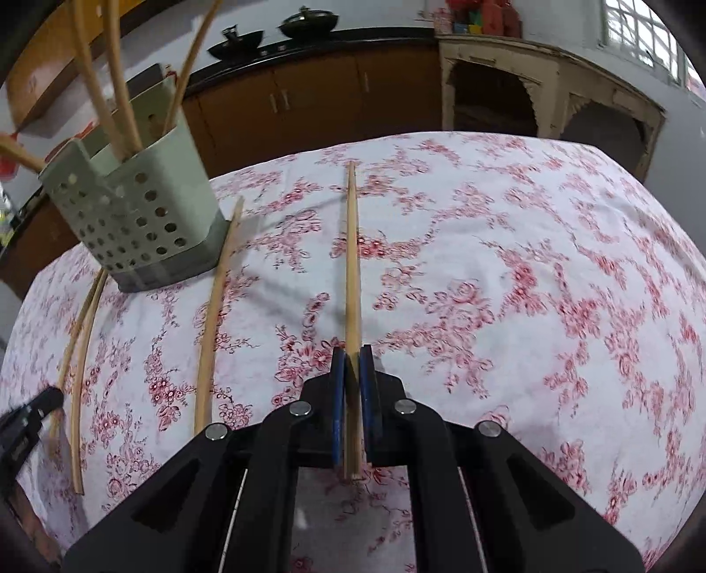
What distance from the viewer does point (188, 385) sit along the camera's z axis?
0.129m

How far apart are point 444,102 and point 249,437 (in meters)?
1.444

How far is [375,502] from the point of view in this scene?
0.284ft

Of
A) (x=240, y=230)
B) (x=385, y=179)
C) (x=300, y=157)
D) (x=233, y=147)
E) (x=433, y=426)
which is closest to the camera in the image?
(x=433, y=426)

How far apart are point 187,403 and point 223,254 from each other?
0.116 m

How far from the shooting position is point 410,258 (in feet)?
0.558

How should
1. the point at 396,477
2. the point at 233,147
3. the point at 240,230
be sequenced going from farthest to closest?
the point at 233,147
the point at 240,230
the point at 396,477

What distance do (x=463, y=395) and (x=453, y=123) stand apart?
1388mm

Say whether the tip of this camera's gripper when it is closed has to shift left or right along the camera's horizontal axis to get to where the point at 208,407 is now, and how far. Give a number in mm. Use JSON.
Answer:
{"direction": "left", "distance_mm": 77}

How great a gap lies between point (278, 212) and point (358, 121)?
1200 millimetres

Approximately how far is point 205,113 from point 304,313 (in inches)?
52.38

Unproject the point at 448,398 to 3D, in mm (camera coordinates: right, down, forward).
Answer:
(44, 52, 112)

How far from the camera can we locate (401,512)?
82 mm

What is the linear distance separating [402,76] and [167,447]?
56.50 inches

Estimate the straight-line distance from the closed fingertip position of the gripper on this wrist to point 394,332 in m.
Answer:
0.026

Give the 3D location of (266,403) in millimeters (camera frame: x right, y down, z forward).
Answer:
(-42, 57, 120)

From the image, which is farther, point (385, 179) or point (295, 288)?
point (385, 179)

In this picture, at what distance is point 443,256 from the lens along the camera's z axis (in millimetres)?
167

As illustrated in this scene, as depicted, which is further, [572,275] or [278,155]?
[278,155]

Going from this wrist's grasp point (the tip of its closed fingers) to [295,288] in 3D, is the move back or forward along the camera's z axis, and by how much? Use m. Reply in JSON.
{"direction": "forward", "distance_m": 0.036}

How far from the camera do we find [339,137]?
1.213m

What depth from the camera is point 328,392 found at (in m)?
0.089

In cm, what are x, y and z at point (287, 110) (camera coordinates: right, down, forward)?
(-30.5, -81.8, 105.2)

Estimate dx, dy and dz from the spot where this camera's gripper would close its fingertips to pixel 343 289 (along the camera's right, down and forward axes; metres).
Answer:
(-0.006, -0.035, 0.031)

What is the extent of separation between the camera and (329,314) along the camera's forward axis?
0.491 ft

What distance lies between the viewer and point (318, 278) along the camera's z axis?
6.63 inches

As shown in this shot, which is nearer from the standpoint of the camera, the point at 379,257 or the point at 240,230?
the point at 379,257
